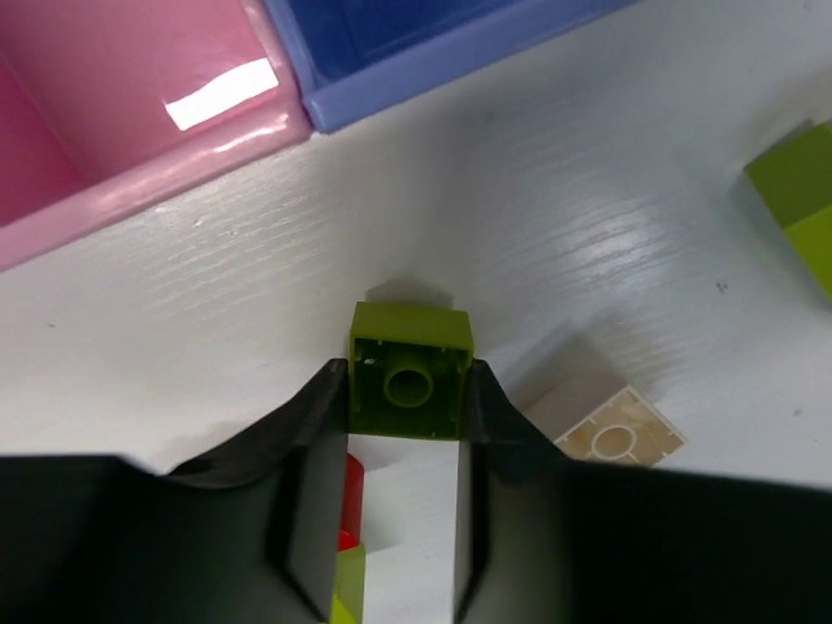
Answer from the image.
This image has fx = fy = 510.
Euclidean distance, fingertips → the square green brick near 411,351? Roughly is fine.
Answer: roughly 2 centimetres
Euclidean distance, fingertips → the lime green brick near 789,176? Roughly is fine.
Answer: roughly 11 centimetres
